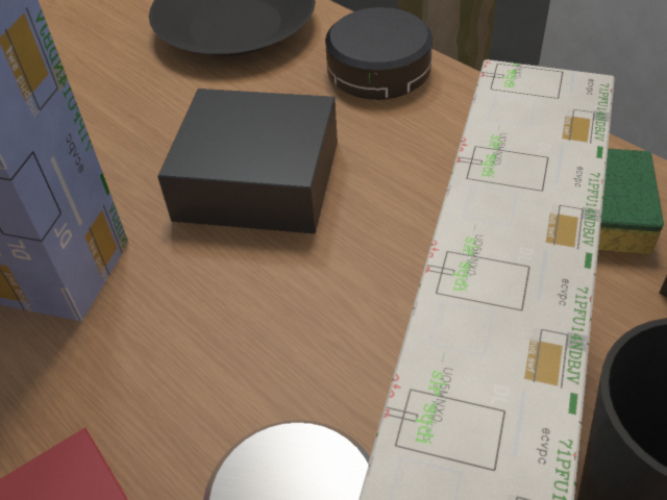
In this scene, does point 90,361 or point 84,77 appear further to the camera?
point 84,77

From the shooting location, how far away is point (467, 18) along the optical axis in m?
1.82

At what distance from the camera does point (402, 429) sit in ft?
0.79

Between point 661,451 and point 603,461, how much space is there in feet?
0.27

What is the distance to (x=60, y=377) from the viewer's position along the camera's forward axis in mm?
441

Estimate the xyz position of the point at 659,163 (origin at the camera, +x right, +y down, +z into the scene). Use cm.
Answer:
(23.0, -6.1, 53.5)

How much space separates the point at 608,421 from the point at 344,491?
4.96 inches

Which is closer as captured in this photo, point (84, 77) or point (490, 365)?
point (490, 365)

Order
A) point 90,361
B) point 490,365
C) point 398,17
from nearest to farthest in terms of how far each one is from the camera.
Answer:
point 490,365 < point 90,361 < point 398,17

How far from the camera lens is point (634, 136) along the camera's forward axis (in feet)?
5.87

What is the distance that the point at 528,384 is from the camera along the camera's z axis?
24.8 cm

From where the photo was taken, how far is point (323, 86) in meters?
0.61

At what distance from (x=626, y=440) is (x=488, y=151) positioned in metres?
0.13

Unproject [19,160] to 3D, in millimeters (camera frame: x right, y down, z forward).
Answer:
(-158, -45, 381)

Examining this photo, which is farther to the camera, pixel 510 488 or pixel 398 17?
pixel 398 17

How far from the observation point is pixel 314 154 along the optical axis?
0.49 meters

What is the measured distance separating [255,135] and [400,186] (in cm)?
10.7

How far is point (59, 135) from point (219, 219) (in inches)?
5.05

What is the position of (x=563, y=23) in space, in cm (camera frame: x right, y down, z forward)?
(53.0, -52.3, 175.1)

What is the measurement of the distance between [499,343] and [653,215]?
0.834 feet

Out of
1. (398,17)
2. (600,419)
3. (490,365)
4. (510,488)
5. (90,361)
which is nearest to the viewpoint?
(510,488)

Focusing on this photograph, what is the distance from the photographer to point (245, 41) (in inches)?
25.82

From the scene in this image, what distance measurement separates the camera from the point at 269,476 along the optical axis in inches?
14.03
